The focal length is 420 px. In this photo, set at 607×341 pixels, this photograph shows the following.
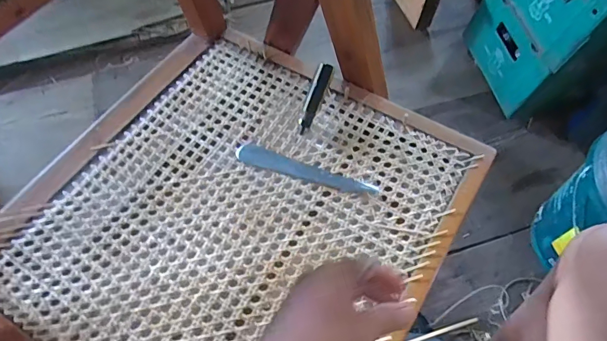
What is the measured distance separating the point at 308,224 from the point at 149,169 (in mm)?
217

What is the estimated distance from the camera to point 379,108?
0.58 metres

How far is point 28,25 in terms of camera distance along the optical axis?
1146mm

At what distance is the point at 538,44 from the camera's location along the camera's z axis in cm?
97.9

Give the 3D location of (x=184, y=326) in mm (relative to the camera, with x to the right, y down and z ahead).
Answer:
(-126, 165, 441)

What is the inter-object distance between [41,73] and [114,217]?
0.88 meters

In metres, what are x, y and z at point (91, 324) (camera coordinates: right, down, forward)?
(-0.226, 0.163, 0.442)

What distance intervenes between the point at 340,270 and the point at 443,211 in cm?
22.4

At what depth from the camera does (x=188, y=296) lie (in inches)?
17.96

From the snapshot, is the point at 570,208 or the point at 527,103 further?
the point at 527,103

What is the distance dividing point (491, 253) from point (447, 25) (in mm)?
683

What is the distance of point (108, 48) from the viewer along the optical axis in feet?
3.93

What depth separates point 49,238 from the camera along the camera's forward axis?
0.49m

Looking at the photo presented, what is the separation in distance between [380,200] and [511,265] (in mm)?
608

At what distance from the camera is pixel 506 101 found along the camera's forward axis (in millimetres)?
1128

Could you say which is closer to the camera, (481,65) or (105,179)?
(105,179)

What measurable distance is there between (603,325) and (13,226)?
640 mm

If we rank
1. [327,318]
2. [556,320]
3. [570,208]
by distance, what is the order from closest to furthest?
[327,318], [556,320], [570,208]

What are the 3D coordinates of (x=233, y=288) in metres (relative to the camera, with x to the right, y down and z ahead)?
(-0.077, 0.131, 0.459)

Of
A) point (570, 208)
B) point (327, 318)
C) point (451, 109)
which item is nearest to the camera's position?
point (327, 318)

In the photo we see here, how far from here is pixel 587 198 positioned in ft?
2.43

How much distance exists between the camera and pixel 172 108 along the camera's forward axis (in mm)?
578

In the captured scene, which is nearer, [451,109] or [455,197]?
[455,197]
